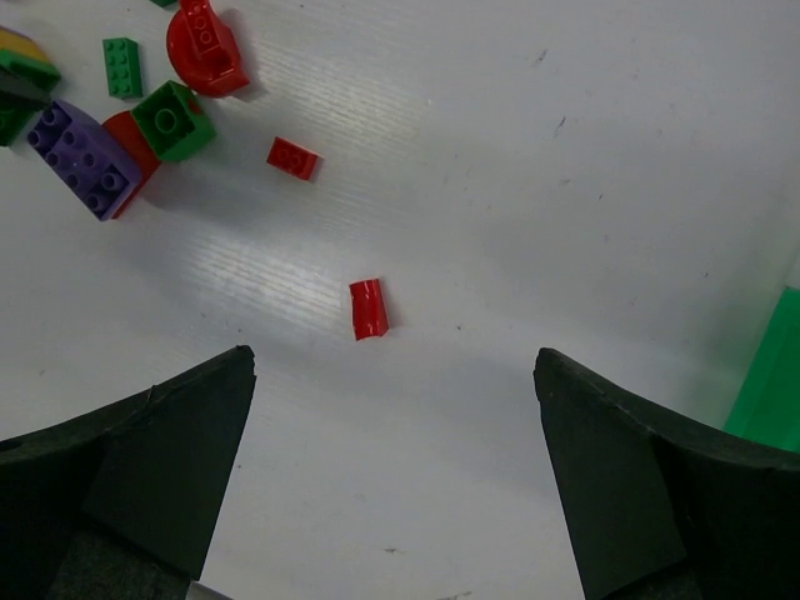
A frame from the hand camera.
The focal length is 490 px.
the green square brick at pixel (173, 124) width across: 3.5 cm
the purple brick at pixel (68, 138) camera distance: 26.4 cm
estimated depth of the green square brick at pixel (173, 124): 28.1 cm
